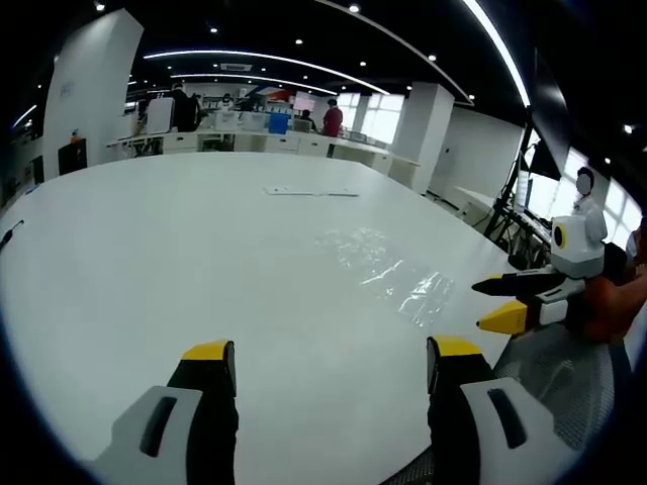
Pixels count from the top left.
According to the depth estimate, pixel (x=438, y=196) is 16 feet from the camera.
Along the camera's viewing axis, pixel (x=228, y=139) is 12 feet out.
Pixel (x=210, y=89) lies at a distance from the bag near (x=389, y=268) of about 23 feet.
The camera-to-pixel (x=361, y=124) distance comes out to 19 feet.
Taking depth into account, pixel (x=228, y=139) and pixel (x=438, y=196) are 16 feet apart.
